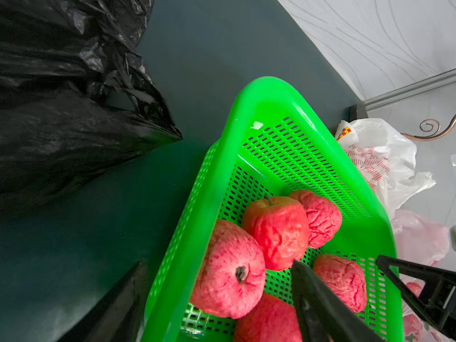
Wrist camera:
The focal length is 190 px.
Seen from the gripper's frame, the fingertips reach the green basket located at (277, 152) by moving 6.7 cm right, 0.0 cm up and 14.5 cm forward.
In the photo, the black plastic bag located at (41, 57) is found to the left of the gripper.
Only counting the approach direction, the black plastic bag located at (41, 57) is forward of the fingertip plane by 5.4 cm.
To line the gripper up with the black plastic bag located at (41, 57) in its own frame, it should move 9.6 cm left and 9.1 cm up.
